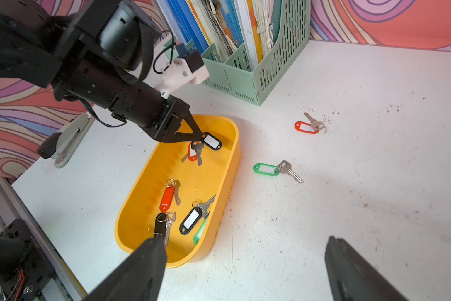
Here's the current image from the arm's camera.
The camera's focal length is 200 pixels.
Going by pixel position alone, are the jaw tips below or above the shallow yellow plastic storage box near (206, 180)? Below.
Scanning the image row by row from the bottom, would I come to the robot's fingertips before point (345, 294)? No.
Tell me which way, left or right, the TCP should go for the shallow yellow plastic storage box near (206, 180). Left.
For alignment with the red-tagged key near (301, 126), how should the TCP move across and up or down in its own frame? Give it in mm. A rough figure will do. Right by 108 mm / down by 76 mm.
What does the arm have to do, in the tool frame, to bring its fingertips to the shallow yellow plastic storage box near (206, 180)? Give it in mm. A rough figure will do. Left by 87 mm / down by 158 mm / forward by 253 mm.
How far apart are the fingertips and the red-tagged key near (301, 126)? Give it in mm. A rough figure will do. Approximately 342 mm.
